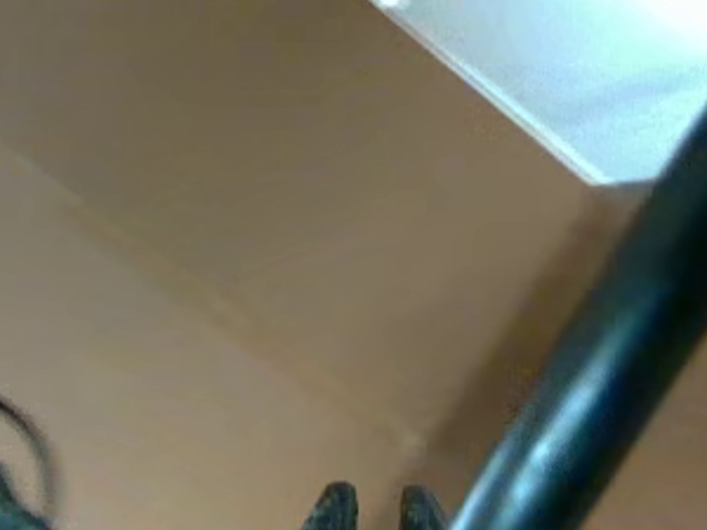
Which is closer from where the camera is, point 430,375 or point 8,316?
point 8,316

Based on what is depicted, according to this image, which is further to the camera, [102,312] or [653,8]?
[102,312]

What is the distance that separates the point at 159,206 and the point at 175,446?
0.275 metres

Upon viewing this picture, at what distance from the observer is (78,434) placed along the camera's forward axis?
862mm

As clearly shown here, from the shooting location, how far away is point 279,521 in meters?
0.918

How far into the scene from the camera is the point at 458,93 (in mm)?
957

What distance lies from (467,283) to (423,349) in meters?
0.100

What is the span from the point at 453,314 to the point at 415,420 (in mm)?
140

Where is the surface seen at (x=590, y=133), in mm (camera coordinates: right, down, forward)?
(282, -157, 898)

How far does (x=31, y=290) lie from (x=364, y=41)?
1.569ft

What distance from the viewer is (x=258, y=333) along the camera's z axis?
90.3 cm

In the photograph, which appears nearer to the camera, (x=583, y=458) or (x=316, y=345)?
(x=583, y=458)

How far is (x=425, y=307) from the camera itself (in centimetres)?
94.9

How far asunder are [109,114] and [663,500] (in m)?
0.678

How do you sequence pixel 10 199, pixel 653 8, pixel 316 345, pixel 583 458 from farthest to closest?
pixel 316 345 > pixel 10 199 > pixel 653 8 > pixel 583 458

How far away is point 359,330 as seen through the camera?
93.0 centimetres

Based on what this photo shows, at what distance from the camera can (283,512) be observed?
3.012 ft

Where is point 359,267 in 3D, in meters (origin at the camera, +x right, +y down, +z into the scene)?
(0.008, 0.003, 0.928)

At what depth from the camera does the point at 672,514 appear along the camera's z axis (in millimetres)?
550

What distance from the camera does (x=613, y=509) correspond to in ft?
1.987

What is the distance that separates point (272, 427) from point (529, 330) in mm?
328

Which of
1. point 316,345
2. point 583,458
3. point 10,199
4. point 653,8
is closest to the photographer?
point 583,458

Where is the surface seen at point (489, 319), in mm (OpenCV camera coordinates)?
(173, 69, 969)
